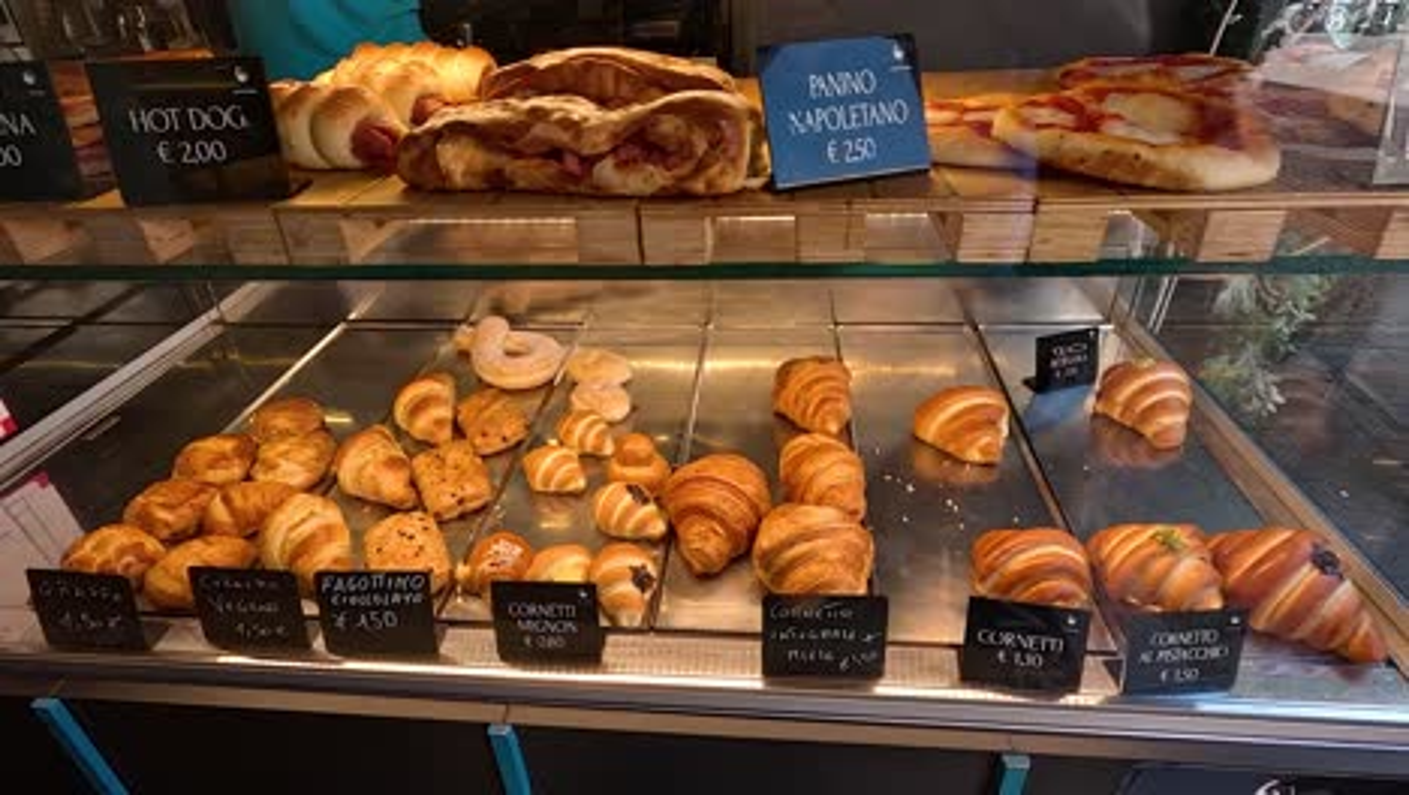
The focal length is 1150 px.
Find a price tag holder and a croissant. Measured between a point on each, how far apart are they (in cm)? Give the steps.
Price tag holder: pixel (191, 130), depth: about 74.5 cm
Croissant: pixel (1296, 591), depth: about 81.6 cm
Offset across the image: about 81.2 cm
Depth offset = 81.6 - 74.5 = 7.1 cm
Distance = sqrt(offset across the image^2 + depth offset^2) = sqrt(81.2^2 + 7.1^2) = 81.5 cm
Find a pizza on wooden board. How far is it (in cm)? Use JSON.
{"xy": [1142, 137], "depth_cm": 73.8}
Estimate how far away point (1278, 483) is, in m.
0.98
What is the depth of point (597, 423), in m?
1.06
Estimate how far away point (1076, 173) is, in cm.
73.8
